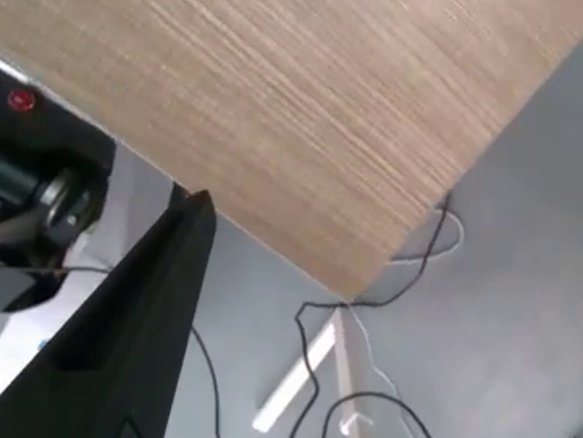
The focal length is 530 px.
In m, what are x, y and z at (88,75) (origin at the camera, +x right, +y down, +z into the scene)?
(-0.096, -0.069, 0.275)

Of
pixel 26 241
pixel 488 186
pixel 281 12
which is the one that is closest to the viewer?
pixel 281 12

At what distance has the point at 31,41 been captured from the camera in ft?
0.89

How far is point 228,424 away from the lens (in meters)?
1.21

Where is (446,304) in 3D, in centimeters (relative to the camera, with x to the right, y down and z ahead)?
(34.8, 19.2, 114.2)

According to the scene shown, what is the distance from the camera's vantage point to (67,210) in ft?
2.96

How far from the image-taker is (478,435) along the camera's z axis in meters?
1.24

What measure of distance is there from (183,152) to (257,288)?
85.1 centimetres

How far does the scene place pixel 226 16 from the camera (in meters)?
0.27

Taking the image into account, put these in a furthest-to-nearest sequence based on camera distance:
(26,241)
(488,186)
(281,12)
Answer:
(488,186), (26,241), (281,12)

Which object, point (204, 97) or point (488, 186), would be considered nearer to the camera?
point (204, 97)

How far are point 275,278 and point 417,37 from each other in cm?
87.7

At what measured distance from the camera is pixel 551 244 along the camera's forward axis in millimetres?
1092

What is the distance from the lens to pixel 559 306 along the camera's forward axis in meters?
1.14

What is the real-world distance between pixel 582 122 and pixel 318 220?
0.95 meters

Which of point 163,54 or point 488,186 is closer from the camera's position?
point 163,54

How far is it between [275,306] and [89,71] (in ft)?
2.93

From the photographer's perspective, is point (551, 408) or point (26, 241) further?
point (551, 408)

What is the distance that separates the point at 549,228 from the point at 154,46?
103.2 cm

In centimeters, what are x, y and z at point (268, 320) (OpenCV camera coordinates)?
(-4.4, 21.7, 113.8)

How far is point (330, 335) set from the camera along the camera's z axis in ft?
3.73

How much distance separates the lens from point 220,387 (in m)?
1.18

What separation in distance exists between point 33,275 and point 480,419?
1006 mm
